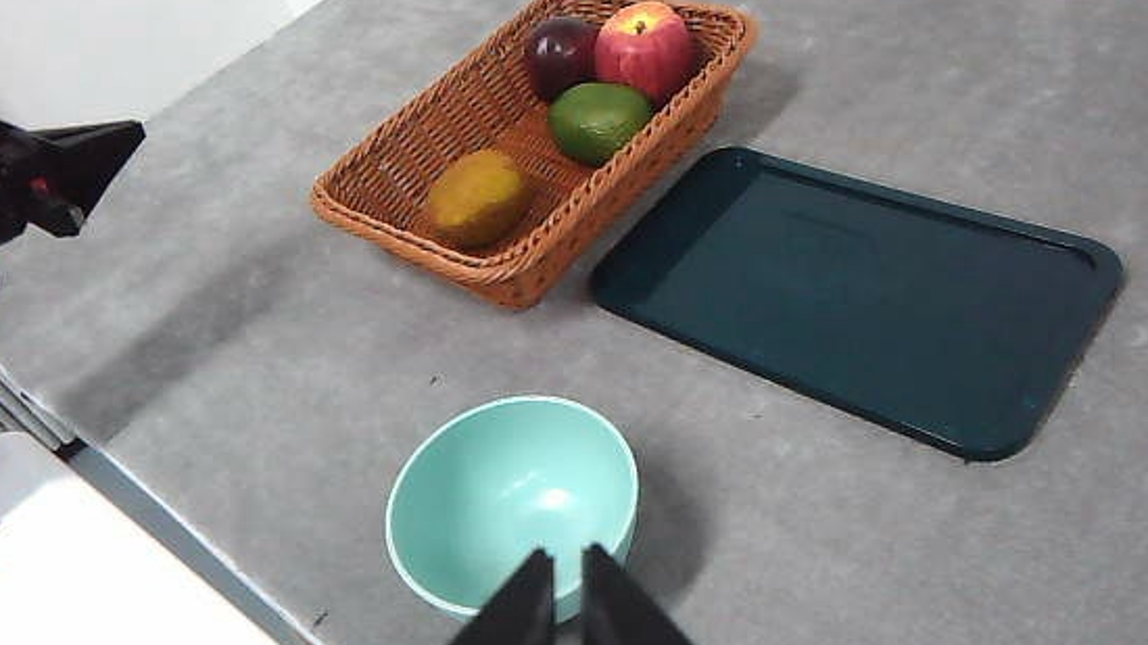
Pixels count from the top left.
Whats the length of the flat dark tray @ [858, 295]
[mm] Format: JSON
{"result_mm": 270}
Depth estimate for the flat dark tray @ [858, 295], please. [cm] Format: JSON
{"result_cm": 53.8}
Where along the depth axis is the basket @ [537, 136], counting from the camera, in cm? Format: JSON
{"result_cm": 70.0}
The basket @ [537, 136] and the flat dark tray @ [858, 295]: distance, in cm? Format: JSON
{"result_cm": 27.9}
